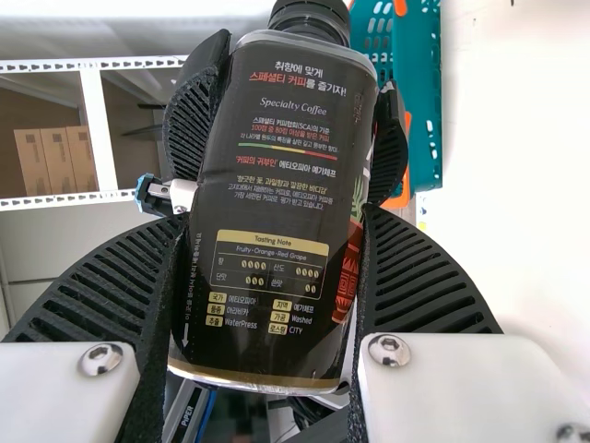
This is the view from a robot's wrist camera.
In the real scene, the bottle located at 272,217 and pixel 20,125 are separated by 59.1 inches, point to point.
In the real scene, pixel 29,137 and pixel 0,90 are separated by 12.1 inches, point to point.
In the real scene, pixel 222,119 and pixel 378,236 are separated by 2.2 inches, point to point.
